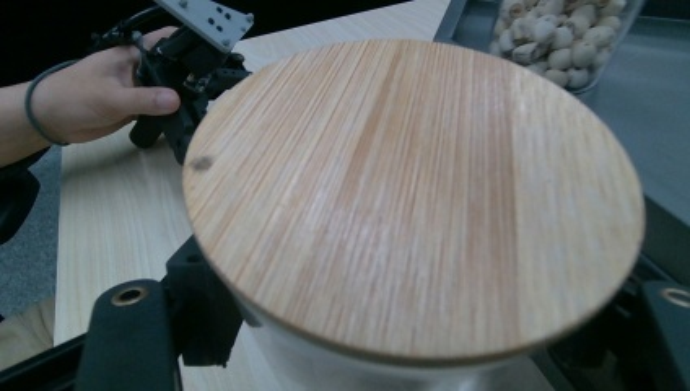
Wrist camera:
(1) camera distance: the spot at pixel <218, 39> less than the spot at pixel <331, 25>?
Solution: yep
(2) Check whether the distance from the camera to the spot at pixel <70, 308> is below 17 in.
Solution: yep
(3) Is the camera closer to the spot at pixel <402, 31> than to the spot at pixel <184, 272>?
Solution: nope
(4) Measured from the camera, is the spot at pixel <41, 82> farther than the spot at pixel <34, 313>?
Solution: nope
